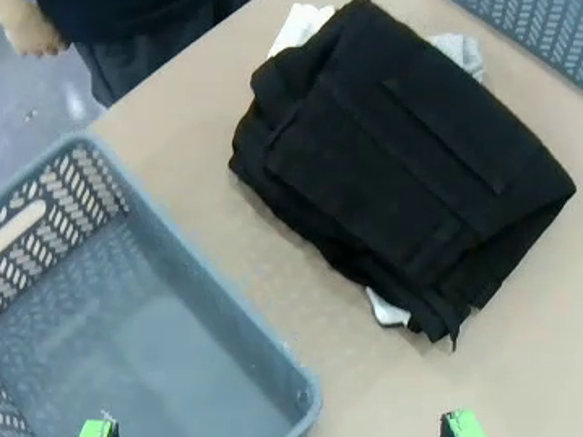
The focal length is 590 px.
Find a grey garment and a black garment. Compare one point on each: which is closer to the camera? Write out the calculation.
Grey garment: pixel (122, 62), depth: about 87.4 cm
Black garment: pixel (371, 143), depth: about 45.5 cm
Compare the depths: 45.5 < 87.4
Closer: black garment
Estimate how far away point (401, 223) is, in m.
0.445
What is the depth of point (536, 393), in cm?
45.4
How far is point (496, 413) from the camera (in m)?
0.452
